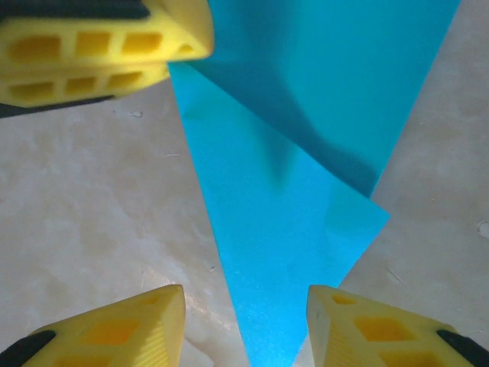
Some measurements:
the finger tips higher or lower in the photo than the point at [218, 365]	Higher
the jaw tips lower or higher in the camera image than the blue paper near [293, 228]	Lower
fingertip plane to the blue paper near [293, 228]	47 mm
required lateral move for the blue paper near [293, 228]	Right
